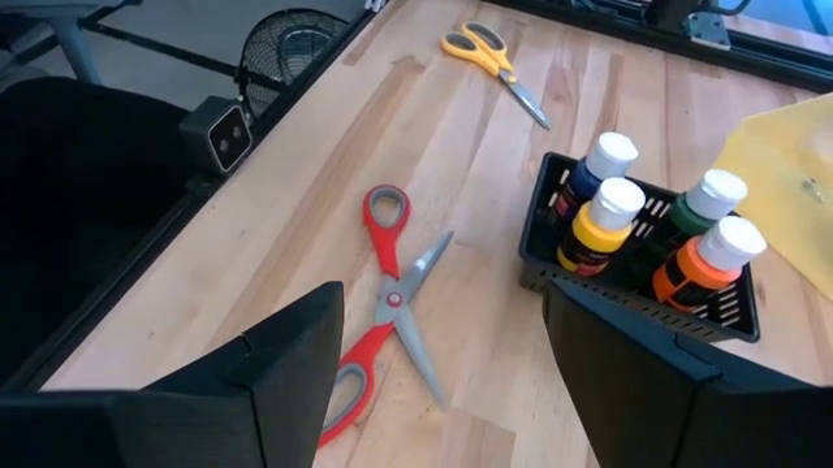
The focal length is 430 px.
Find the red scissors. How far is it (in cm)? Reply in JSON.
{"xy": [392, 317], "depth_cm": 29.1}
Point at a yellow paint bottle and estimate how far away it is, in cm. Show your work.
Position in the image: (596, 235)
Edge pixels: (574, 272), (629, 181)
Size in the image = √((629 − 574)² + (272 − 181)²) = 106 px
True size ≈ 6.9 cm
Distance = focal length × true size ÷ size in the image = 430 × 6.9 ÷ 106 = 28.0 cm
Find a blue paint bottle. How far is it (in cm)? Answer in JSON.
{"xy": [614, 154], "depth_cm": 27.2}
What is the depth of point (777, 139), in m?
0.430
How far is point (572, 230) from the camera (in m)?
0.276
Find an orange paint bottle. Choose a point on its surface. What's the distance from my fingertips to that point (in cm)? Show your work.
Where the fingertips would meet: at (454, 304), depth ≈ 10.9 cm
Orange paint bottle: at (700, 268), depth ≈ 25.5 cm
Ahead = object depth − fingertip depth = 25.5 − 10.9 = 14.6 cm
Right of the fingertips ≈ 16.4 cm
Down from the fingertips ≈ 0.3 cm
Distance = √(ahead² + right² + down²) = √(14.6² + 16.4² + 0.3²) = 22.0 cm
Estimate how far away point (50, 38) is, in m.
1.775
